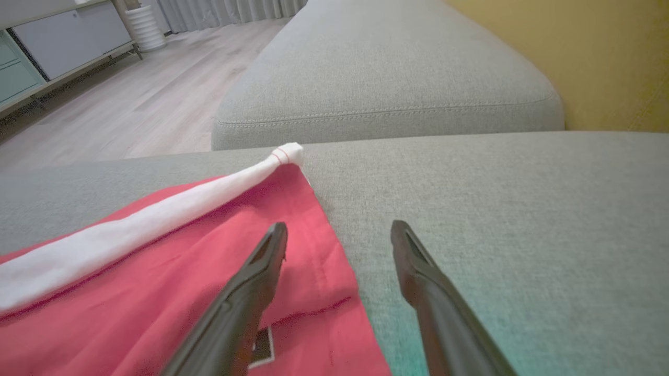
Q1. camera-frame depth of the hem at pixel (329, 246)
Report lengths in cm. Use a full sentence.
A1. The estimated depth of the hem at pixel (329, 246) from the camera is 13.0 cm.

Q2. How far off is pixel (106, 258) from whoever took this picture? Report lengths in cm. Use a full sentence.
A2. Pixel (106, 258) lies at roughly 13.2 cm from the camera.

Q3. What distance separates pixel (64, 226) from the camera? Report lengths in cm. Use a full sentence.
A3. From the viewpoint of this photo, pixel (64, 226) is 18.5 cm away.

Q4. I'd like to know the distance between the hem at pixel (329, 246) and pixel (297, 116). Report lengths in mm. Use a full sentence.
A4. In the real scene, the hem at pixel (329, 246) and pixel (297, 116) are separated by 301 mm, point to point.

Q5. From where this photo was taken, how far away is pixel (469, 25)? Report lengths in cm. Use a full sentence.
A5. In this image, the depth of pixel (469, 25) is roughly 54.3 cm.

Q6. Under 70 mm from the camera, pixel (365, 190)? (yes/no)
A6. no

